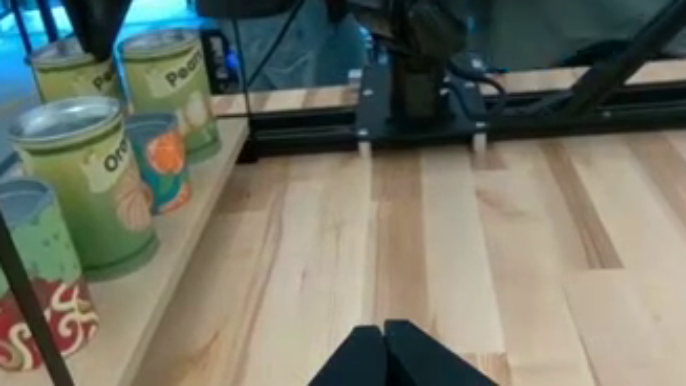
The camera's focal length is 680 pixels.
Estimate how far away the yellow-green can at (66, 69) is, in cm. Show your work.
Physical span ≈ 5.9 cm
Endpoints: (34, 71), (114, 68)
Span in the image = √((114 − 34)² + (71 − 68)²) = 80 px
Distance from the camera = focal length × physical span / span in the image = 680 × 5.9 / 80 = 50.2 cm
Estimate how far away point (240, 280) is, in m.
0.494
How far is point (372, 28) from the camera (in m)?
0.612
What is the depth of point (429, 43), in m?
0.596
